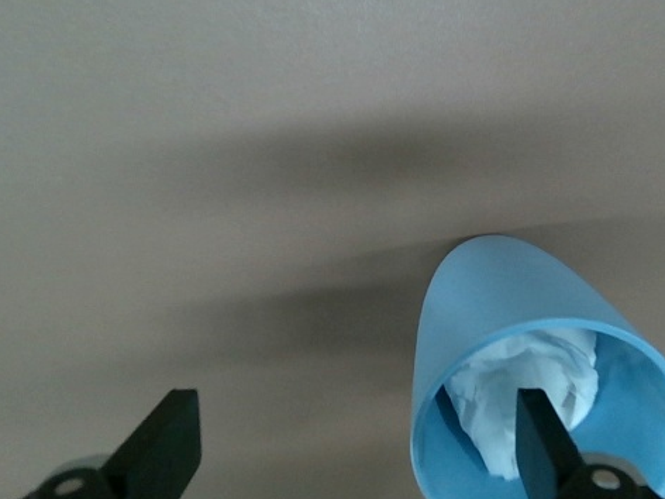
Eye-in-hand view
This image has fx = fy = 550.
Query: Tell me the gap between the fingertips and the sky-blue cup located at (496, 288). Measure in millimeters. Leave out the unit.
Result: 57
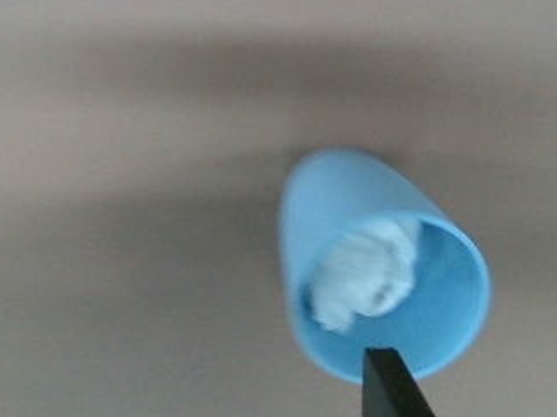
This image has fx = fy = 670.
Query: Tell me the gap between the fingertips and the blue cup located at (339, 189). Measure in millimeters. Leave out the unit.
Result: 154
